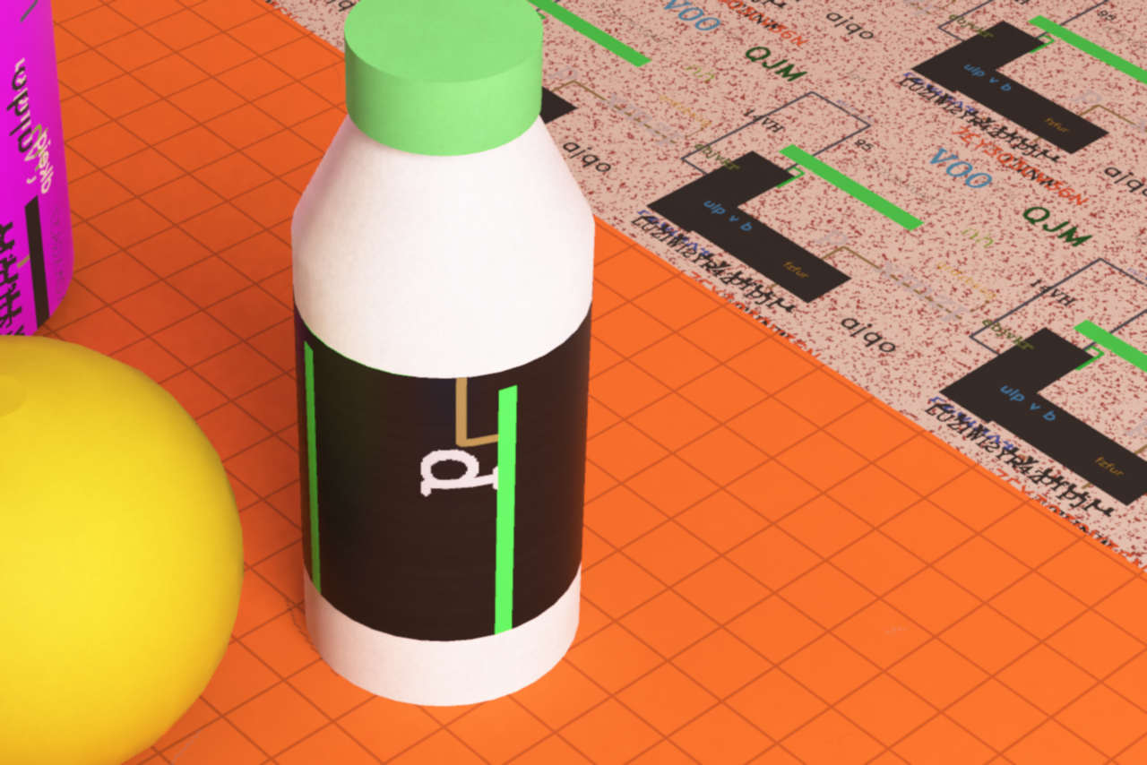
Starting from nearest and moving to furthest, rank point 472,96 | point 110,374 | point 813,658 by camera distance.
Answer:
1. point 472,96
2. point 110,374
3. point 813,658

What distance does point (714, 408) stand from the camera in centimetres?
57.5

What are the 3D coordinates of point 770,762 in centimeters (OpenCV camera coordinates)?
(3.3, 6.3, 50.2)

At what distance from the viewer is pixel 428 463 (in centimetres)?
47.7

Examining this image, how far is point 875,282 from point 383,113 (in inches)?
53.49

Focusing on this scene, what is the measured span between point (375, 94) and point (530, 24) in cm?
2.7

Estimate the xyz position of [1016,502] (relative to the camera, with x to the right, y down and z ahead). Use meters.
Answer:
(0.082, 0.022, 0.556)

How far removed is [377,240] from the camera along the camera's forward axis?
0.458m

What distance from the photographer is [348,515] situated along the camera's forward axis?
490 millimetres

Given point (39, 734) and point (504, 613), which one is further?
point (504, 613)

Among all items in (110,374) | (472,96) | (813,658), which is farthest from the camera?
(813,658)

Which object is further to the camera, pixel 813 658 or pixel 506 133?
pixel 813 658

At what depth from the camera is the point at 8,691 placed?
45.3cm

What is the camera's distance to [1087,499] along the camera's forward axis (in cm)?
164.2

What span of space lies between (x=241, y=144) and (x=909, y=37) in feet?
4.630

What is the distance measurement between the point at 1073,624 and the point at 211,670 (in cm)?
15.4

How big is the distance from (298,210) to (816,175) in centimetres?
142.1

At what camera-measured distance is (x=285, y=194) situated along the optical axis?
626mm

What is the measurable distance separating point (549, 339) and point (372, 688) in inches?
3.06

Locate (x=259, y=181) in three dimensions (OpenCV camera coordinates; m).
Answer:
(-0.066, -0.042, 0.630)

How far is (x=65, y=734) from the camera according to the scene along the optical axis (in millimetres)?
460

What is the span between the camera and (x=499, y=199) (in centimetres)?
45.7

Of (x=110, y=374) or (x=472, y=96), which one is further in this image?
(x=110, y=374)
